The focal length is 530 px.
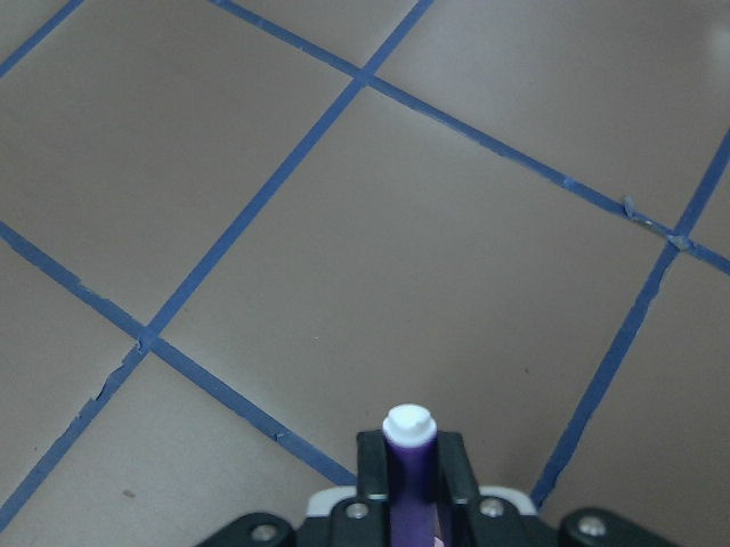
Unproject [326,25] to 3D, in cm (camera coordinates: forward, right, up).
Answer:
(41.6, -3.2, 19.7)

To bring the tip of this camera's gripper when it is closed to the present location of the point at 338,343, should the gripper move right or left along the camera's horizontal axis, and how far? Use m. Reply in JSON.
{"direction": "left", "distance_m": 0.031}

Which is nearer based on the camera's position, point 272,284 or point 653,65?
point 272,284

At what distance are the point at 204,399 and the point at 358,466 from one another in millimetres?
209

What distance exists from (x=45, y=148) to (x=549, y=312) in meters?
0.37

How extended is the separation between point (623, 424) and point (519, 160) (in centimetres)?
18.3

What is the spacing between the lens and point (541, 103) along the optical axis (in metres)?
0.39

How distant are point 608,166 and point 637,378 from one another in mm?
146

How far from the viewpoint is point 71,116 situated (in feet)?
1.28

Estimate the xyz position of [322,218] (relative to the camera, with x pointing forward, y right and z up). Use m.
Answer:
(0.357, -0.031, 0.039)

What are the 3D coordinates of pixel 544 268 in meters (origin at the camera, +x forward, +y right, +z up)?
(0.340, 0.114, 0.005)

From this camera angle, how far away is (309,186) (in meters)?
0.37

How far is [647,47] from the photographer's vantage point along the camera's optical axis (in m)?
0.40

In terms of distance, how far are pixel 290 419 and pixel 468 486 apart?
0.20 m

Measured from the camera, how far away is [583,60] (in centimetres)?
39.8

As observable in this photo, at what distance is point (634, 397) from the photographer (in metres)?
0.31

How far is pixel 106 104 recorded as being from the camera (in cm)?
39.5

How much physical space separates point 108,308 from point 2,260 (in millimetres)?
85

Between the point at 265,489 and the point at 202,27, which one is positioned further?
the point at 202,27

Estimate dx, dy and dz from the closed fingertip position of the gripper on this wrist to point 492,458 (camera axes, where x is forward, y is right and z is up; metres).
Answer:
(0.141, 0.058, -0.047)

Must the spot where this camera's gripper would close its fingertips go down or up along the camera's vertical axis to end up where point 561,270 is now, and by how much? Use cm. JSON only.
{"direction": "up", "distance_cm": 6.1}

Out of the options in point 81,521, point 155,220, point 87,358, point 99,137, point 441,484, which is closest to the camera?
point 441,484

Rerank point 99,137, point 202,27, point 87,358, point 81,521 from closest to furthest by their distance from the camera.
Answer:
1. point 81,521
2. point 87,358
3. point 99,137
4. point 202,27

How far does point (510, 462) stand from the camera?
11.81 inches

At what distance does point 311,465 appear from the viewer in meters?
0.30

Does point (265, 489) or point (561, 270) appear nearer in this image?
point (265, 489)

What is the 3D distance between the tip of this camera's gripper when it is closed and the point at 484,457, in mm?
158
